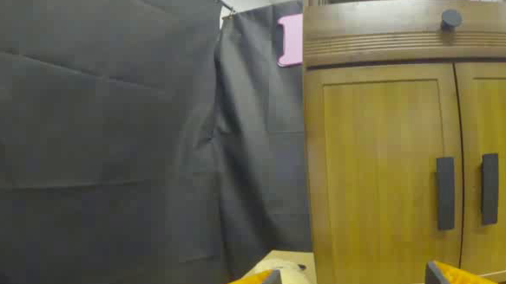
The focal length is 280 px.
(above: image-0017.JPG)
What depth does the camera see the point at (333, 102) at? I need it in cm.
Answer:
43.3
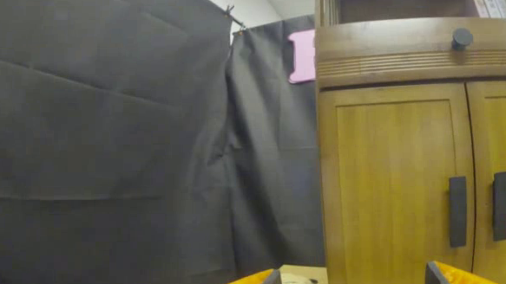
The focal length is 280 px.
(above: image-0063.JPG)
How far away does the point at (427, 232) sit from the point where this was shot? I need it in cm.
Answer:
37.3
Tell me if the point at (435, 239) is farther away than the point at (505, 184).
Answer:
yes
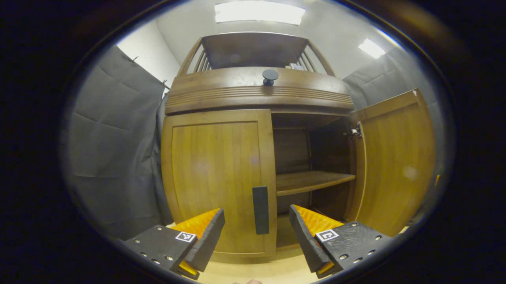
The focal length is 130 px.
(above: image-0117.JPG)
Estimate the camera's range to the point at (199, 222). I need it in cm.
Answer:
9.3
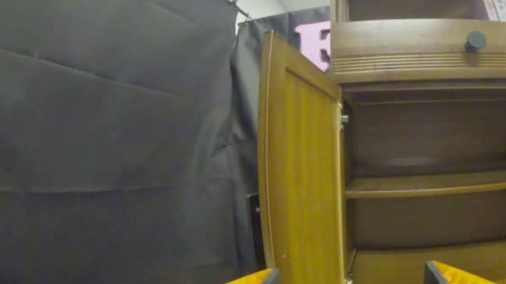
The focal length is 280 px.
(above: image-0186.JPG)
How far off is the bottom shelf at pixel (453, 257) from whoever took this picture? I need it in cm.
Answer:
61.9
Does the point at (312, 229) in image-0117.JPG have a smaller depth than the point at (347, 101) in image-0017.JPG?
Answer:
yes
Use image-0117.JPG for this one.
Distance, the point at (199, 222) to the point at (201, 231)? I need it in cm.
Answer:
1.8
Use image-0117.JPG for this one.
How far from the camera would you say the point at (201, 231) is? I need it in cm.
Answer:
7.7
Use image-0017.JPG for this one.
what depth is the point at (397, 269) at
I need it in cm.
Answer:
39.2
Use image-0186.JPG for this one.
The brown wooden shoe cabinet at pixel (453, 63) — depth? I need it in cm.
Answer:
42.6
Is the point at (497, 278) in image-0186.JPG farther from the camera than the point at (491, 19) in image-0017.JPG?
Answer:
yes
